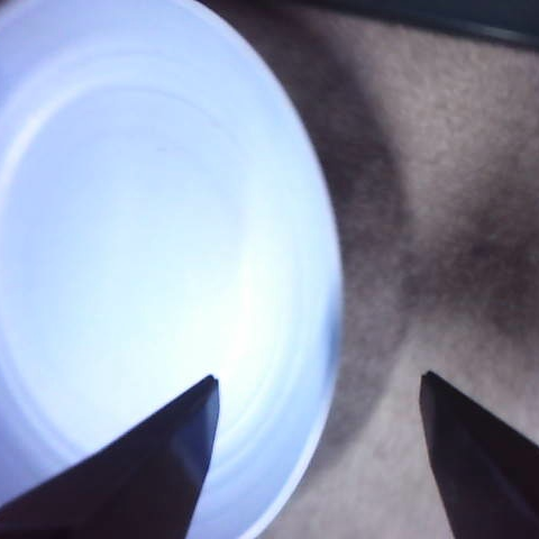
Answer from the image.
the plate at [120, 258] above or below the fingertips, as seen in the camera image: above
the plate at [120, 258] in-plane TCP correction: left by 3.0 inches; up by 0.2 inches
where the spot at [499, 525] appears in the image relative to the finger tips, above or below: below
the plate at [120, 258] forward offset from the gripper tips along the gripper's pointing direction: 3.1 inches
